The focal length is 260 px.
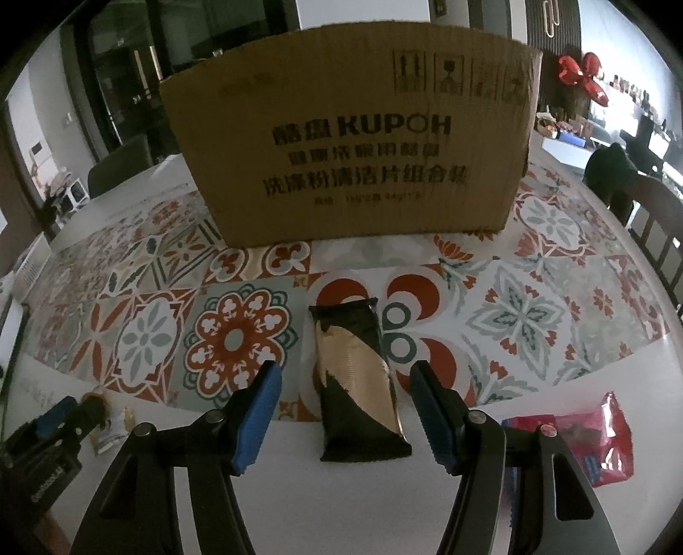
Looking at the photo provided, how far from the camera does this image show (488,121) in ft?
0.36

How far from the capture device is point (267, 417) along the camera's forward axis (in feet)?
0.29

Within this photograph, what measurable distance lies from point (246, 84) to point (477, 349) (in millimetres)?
191

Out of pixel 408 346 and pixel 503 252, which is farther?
pixel 503 252

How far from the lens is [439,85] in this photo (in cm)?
9.8

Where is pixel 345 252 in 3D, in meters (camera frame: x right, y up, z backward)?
(0.000, 0.029, -0.186)

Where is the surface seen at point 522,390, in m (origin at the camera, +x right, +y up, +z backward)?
(0.094, -0.051, -0.110)

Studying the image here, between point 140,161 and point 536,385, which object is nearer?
point 536,385

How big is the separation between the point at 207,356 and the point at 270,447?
2.82 inches

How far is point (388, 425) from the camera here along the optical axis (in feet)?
0.34

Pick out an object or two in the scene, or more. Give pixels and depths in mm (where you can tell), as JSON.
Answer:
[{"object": "red snack packet", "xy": [597, 435]}, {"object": "open cardboard box", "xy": [350, 140], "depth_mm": 130}]

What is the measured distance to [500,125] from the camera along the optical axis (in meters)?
0.11

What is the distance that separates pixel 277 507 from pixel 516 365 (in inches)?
5.64

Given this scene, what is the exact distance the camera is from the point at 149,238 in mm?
255

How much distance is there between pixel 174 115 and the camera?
10.5 centimetres

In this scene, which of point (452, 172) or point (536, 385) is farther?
point (452, 172)

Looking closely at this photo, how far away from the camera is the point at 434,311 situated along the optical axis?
14.8cm

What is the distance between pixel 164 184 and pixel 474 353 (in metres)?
0.53
